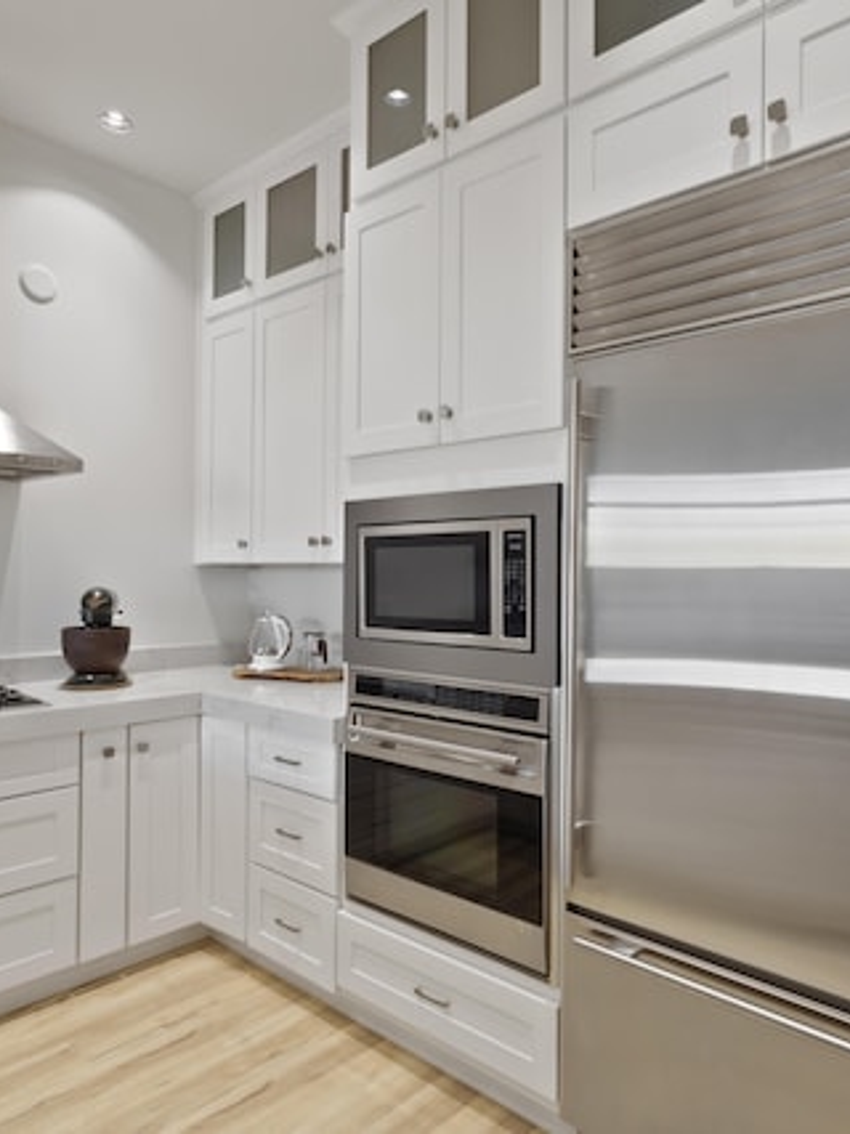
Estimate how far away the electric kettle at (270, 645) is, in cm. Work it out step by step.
Opposite edges: (268, 611), (268, 670)
Physical size ≈ 24.3 cm
Apparent size = 670 - 611 = 59 px
Focal length ≈ 780 px
Depth = focal length * physical size / apparent size = 780 * 24.3 / 59 = 321.3 cm
